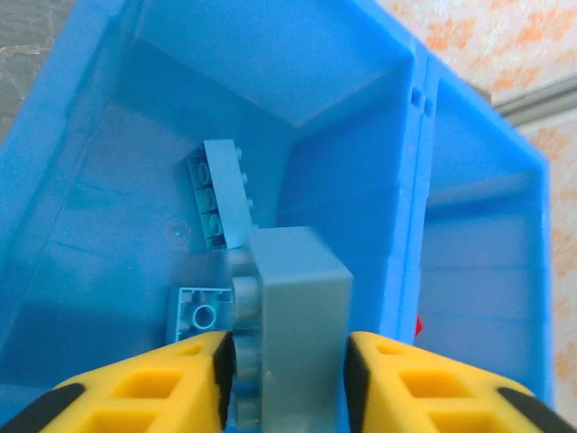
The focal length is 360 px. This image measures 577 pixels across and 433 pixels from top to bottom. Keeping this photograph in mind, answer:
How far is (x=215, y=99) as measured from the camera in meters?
0.243

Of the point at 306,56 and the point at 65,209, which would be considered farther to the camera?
the point at 306,56

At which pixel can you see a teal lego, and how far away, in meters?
[303,298], 0.078 meters

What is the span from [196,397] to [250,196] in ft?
0.626

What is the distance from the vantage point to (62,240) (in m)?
0.183

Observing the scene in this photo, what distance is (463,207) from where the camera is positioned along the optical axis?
1.007ft

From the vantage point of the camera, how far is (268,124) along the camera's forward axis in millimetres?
263

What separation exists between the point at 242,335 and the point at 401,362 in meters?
0.037

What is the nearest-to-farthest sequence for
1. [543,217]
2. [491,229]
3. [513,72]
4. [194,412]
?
[194,412]
[543,217]
[491,229]
[513,72]

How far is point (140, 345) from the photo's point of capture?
19.6cm

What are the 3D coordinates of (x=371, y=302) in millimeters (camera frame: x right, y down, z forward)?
(39, 38, 157)

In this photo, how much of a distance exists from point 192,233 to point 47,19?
0.473 ft

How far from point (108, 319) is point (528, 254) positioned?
279mm

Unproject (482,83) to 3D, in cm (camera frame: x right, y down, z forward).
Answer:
(25.8, -17.4, 45.6)

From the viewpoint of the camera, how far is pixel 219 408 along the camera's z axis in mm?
83

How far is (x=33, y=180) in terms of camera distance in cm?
9.0

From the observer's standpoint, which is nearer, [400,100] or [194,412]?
[194,412]

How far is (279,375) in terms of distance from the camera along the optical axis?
0.084 m
